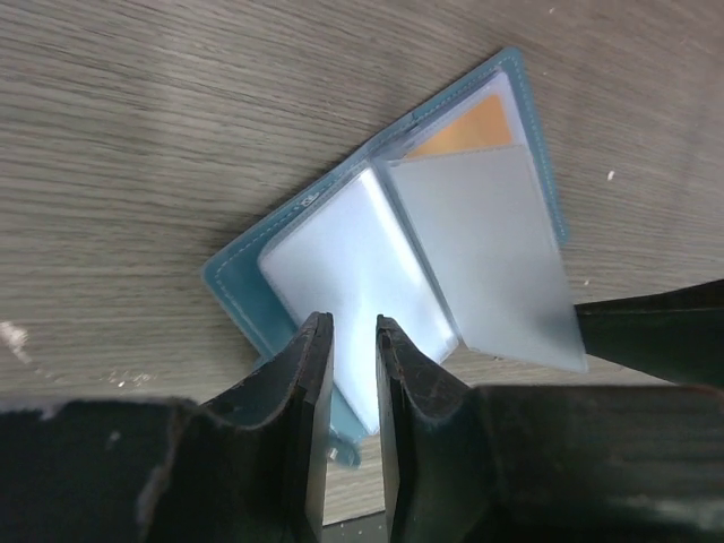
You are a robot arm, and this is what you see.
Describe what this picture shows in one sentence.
Seen from above past two dark gripper fingers, an open item with a stitched cover and pale sheets inside lies on a surface, while a dark object at the right touches one of the raised sheets.
Give me the depth of the thin grey sheet at <487, 250>. Tell me briefly.
Estimated at 158 mm.
Guess how far the card holder at <341, 260> is from the lens. Tell me briefly.
Maybe 165 mm.
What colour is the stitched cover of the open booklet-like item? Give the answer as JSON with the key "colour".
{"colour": "blue"}
Is the surface at <346, 72> at less than 300 mm from the camera?
yes
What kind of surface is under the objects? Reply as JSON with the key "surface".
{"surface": "wood-grain surface"}
